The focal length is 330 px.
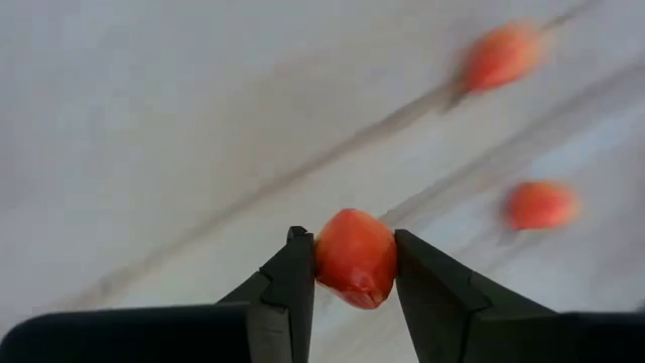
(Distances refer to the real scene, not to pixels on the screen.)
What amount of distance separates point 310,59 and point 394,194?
84mm

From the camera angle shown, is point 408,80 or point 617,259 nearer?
point 408,80

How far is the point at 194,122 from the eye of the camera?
0.492 feet

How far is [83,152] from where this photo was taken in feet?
0.46

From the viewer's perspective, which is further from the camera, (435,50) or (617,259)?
(617,259)

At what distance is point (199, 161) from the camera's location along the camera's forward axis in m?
0.15

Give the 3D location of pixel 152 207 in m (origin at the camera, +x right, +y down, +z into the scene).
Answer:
(-0.081, 0.010, 0.152)

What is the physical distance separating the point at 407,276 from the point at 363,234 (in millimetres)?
18

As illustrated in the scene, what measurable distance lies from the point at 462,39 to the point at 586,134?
0.368 ft

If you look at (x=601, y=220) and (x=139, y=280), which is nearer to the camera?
(x=139, y=280)

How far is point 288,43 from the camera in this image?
155 millimetres

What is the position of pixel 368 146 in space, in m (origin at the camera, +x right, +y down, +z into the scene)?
(0.023, -0.020, 0.174)

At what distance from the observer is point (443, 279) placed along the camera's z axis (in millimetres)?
71

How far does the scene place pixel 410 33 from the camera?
169 millimetres

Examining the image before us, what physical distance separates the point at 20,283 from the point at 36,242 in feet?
0.07

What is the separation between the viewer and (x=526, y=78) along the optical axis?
0.629ft

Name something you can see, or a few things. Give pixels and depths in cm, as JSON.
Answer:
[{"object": "small orange-red fruit", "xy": [352, 258], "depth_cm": 9.5}]

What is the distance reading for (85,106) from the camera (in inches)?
5.43
